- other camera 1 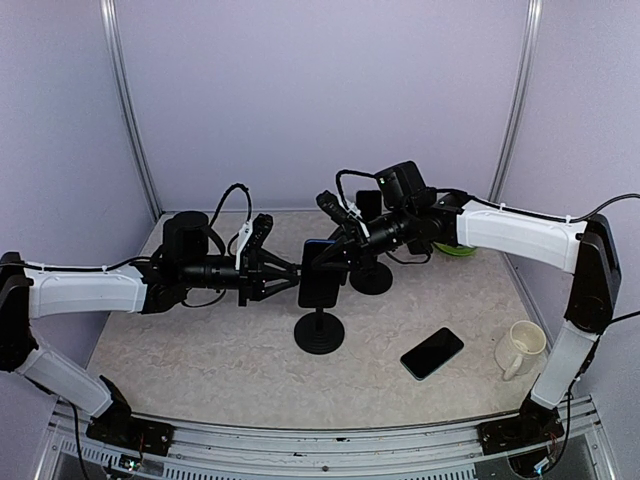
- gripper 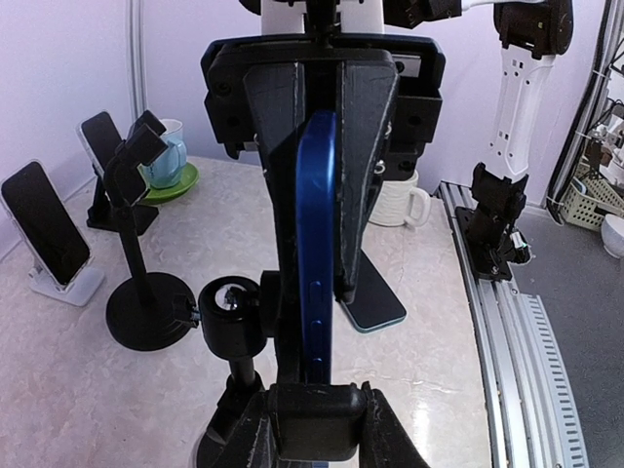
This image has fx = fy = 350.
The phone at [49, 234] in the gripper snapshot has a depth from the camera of 324 millimeters.
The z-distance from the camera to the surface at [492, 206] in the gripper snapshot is 487 millimeters.
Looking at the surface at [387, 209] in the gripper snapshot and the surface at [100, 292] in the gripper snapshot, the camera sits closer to the surface at [100, 292] in the gripper snapshot.
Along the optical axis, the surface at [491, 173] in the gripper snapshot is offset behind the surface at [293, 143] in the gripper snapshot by 368 millimeters.
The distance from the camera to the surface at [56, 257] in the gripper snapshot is 330 millimeters.
